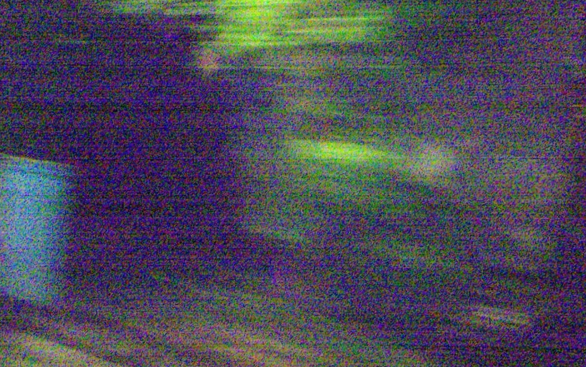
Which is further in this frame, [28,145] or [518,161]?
[518,161]

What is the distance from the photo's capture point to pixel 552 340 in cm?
732

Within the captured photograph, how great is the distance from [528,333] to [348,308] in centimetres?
305

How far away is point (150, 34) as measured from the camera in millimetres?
10107

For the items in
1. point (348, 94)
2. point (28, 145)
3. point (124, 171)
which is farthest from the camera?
point (124, 171)

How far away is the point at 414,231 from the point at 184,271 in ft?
11.9

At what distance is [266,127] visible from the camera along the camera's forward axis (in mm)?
16277

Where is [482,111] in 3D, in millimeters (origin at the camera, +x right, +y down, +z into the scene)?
(3895, -1459, 14471)

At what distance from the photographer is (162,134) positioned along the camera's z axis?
512 inches

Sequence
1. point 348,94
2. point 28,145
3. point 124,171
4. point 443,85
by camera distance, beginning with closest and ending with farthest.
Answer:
point 348,94 < point 28,145 < point 124,171 < point 443,85

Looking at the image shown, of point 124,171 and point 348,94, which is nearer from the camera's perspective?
point 348,94

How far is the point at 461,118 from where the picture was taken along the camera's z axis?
14620 mm

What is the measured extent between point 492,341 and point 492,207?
7470 mm

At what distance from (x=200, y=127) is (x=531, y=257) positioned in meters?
7.16

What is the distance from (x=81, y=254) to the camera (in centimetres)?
799

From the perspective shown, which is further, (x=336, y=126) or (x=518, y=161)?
(x=518, y=161)

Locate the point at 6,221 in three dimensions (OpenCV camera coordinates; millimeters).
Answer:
(-2299, 288, 5094)

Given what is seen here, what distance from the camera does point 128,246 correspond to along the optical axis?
9113mm

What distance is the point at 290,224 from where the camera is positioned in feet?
17.6

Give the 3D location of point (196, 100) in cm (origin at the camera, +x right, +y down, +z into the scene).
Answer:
(-198, -161, 1328)

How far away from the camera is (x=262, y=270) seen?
9140 mm

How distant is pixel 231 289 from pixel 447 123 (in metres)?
8.45

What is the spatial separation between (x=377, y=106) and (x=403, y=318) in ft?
5.89
